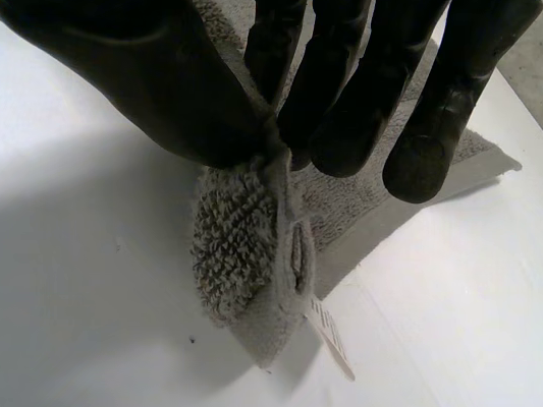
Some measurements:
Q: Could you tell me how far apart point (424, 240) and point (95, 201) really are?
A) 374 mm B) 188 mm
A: B) 188 mm
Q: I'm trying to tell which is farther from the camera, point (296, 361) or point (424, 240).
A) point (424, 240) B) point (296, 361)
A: A) point (424, 240)
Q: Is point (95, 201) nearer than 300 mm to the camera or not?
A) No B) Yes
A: B) Yes
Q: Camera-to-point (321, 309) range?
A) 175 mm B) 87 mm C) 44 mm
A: A) 175 mm
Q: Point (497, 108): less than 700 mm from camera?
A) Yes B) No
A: A) Yes
